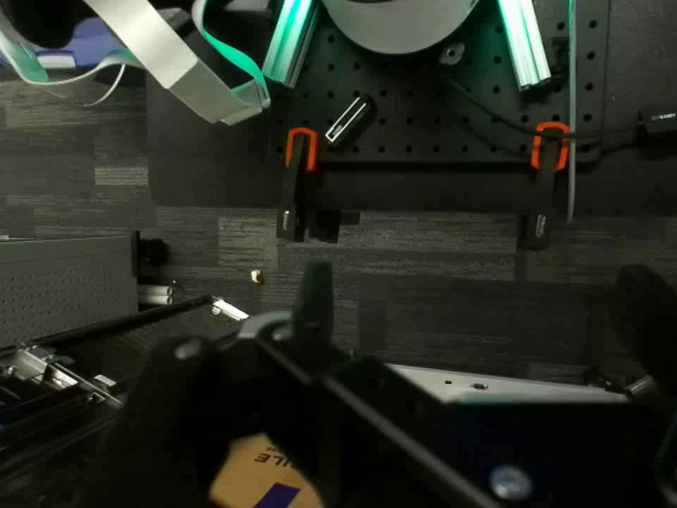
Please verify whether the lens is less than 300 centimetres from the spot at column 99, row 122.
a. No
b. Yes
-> b
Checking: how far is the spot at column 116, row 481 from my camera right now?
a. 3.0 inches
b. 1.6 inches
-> a
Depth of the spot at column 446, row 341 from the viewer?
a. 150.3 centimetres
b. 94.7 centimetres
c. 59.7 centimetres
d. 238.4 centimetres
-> a
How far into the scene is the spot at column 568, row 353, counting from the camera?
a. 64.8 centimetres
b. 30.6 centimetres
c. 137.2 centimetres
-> c
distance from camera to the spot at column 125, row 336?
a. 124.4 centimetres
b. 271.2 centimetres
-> a
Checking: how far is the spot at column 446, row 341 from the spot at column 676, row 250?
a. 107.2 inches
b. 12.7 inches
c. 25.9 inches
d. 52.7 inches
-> c
